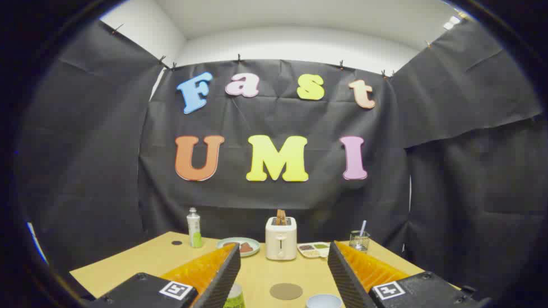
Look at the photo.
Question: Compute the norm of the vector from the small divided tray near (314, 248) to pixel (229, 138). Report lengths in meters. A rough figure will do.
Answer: It's about 0.83 m.

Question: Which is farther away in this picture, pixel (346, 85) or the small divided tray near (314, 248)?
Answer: That would be pixel (346, 85).

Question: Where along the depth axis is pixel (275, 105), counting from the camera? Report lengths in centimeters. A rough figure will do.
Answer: About 112 cm from the camera.

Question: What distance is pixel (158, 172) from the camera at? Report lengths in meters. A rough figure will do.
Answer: I'd say 0.94 m.

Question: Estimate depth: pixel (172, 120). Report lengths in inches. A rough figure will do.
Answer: Looks like 42 in.

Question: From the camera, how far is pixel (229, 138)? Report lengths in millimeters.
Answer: 1056 mm.

